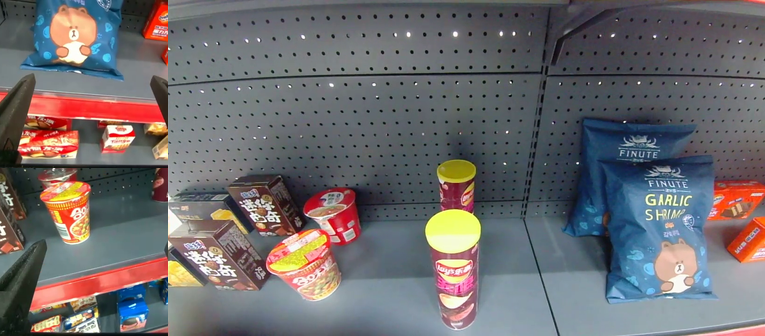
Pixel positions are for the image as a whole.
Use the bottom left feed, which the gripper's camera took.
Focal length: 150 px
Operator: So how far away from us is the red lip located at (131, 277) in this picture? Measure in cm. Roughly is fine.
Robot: 28 cm.
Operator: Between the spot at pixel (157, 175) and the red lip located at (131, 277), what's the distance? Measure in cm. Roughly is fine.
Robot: 28 cm.
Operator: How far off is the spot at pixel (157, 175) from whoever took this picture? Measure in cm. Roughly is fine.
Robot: 38 cm.
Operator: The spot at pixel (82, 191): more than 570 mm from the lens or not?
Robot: No.
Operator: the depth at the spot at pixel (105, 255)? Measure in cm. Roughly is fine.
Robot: 30 cm.
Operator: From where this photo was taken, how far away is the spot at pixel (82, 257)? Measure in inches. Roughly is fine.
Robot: 12 in.
